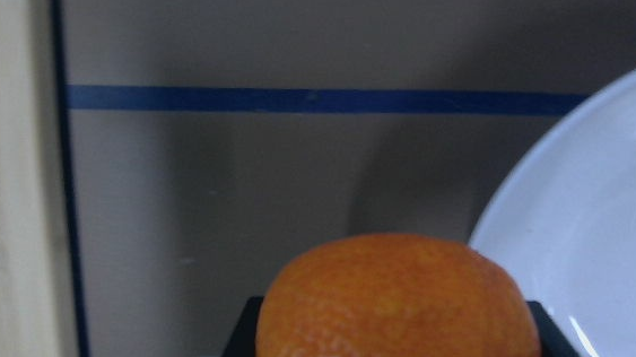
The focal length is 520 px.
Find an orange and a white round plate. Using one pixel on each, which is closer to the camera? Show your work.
Orange: pixel (381, 322), depth ≈ 11.5 cm
White round plate: pixel (594, 224), depth ≈ 22.6 cm
Depths: 11.5 < 22.6
Answer: orange
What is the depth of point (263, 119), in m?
0.216
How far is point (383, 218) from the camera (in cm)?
23.2
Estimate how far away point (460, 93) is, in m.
0.217
